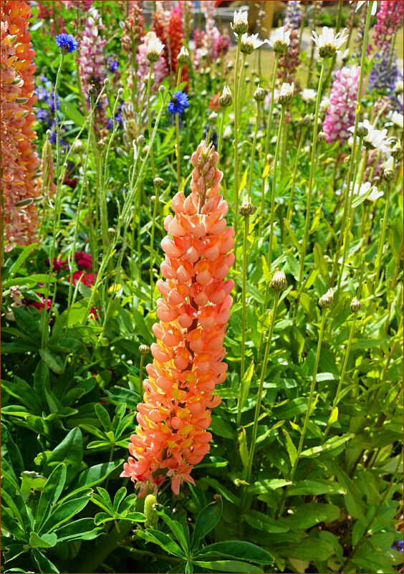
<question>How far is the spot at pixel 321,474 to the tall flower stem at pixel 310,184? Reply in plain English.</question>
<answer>My estimate is 0.36 meters.</answer>
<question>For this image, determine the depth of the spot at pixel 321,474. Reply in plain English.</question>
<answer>Roughly 1.27 meters from the viewpoint.</answer>
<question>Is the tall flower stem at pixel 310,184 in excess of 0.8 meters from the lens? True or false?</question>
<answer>True.</answer>
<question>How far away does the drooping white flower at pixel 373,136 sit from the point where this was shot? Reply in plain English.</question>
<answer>About 1.37 meters from the camera.</answer>
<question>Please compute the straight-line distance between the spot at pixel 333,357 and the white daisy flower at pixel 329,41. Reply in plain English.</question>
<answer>It comes to 0.41 meters.</answer>
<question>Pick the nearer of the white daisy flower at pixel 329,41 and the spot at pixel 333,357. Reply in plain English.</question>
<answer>The white daisy flower at pixel 329,41 is nearer the lens.</answer>
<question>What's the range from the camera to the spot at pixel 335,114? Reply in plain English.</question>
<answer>1.74 meters.</answer>
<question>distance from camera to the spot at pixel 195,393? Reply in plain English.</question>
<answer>Estimated at 1.04 meters.</answer>
